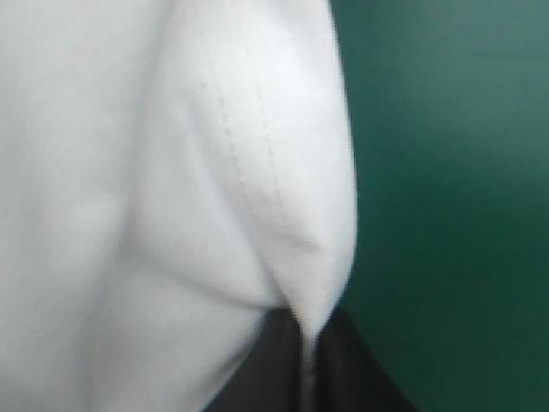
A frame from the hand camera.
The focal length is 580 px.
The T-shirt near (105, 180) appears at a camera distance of 4.4 inches.
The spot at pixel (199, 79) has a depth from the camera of 4.0 inches.
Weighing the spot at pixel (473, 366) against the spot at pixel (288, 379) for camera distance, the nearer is the spot at pixel (288, 379).
